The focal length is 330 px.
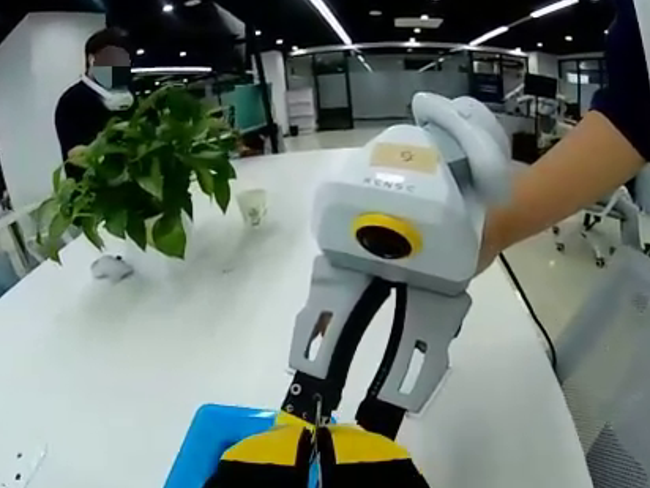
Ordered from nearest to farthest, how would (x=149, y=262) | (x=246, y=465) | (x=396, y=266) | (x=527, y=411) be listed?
(x=246, y=465)
(x=396, y=266)
(x=527, y=411)
(x=149, y=262)

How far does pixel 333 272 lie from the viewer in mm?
176

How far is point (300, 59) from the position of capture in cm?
571.0

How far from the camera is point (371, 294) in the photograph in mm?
174

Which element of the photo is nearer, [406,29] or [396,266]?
[396,266]

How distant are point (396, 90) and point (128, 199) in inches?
244.03

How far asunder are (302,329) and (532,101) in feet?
18.75

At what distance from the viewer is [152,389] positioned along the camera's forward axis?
333 millimetres

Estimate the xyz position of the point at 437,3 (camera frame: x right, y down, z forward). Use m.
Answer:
(1.778, -3.806, 4.019)

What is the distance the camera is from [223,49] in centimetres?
159.6

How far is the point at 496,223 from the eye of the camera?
19.3 centimetres

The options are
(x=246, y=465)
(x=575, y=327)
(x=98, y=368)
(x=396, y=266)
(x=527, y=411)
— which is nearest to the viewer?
(x=246, y=465)

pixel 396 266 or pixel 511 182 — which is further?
pixel 396 266

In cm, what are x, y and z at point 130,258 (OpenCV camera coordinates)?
(-39.4, 2.1, 59.4)

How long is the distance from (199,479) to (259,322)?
24.6cm

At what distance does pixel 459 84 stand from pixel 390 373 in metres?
6.55

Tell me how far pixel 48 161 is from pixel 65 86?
0.81 m

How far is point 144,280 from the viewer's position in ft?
1.93

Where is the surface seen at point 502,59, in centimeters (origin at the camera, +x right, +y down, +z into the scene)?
(329.6, -351.6, 488.6)

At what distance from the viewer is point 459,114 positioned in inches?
4.88

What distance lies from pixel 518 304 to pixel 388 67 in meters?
6.25

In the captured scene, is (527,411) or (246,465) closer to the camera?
(246,465)

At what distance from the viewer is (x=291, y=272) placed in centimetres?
56.1
